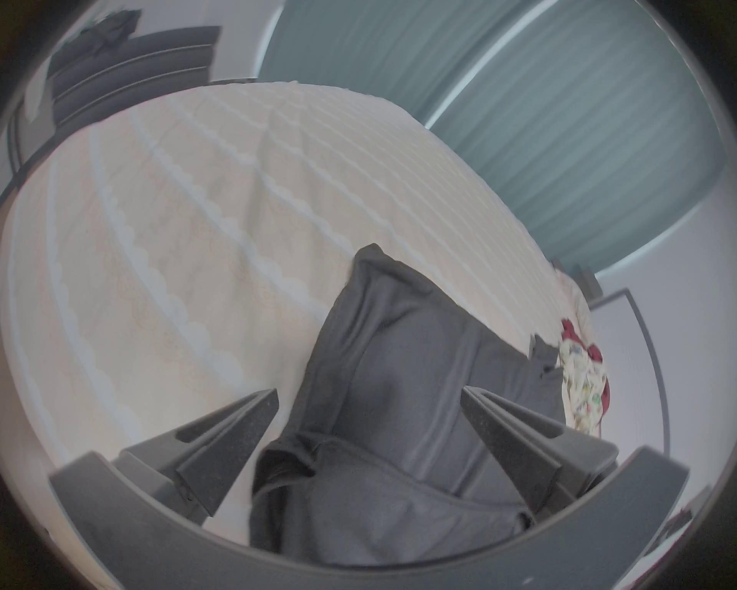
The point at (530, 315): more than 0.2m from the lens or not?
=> yes
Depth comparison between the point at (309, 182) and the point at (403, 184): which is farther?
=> the point at (403, 184)
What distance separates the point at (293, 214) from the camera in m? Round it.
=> roughly 0.19m
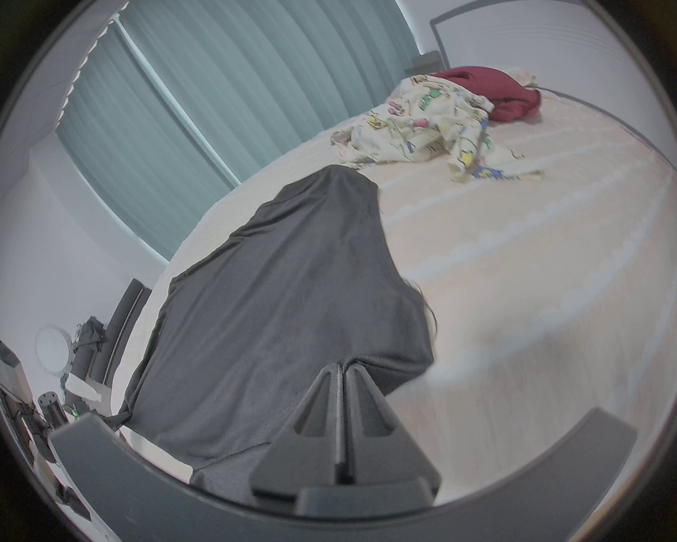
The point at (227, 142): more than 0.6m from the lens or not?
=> yes
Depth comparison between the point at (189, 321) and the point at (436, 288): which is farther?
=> the point at (189, 321)
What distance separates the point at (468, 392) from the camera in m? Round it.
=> roughly 0.08m
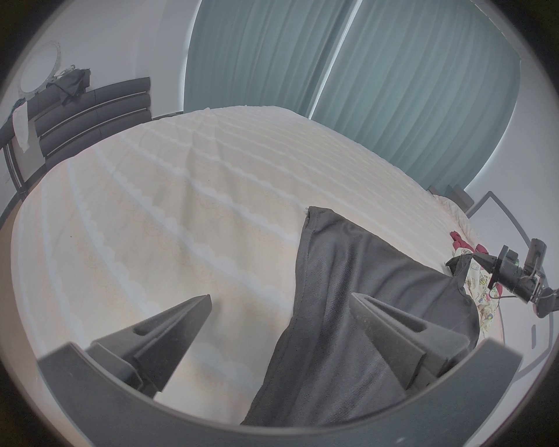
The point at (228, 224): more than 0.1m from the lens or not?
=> yes
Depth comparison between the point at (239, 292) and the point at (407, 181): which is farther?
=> the point at (407, 181)
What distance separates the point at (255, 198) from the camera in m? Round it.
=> roughly 0.22m
